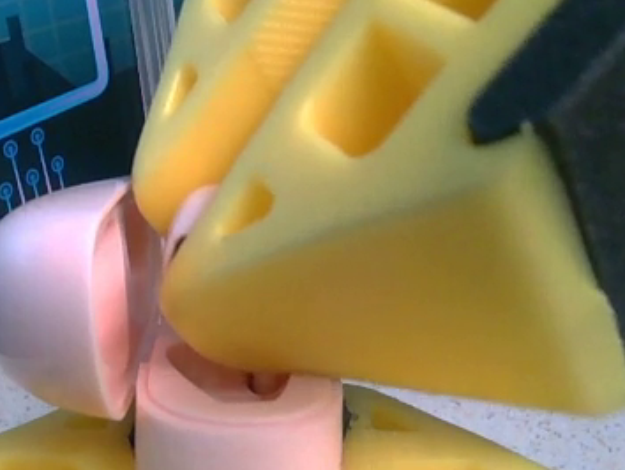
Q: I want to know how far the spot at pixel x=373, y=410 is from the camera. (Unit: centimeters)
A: about 7.9 centimeters
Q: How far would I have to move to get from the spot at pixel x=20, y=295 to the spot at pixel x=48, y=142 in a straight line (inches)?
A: about 27.6 inches
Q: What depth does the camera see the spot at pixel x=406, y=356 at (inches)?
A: about 2.3 inches
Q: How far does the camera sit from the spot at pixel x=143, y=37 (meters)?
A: about 0.787 meters
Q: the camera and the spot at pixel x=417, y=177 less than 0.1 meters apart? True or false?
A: true
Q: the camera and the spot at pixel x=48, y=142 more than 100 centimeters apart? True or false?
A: false
